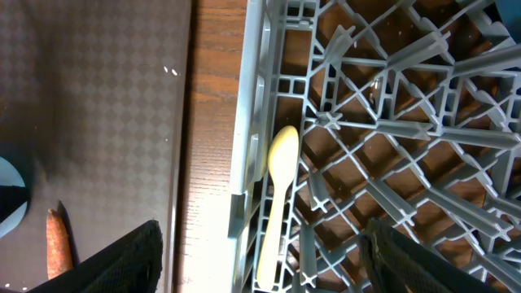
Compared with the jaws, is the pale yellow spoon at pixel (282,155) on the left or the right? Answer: Right
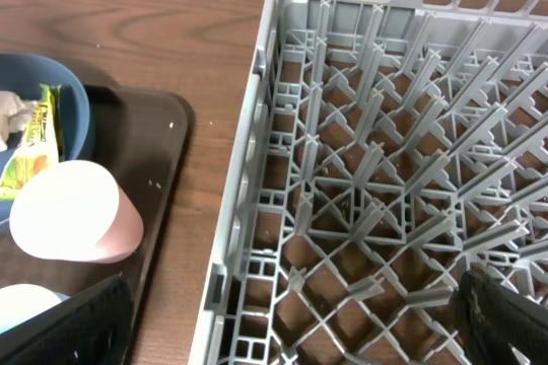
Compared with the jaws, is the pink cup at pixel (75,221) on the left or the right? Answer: Left
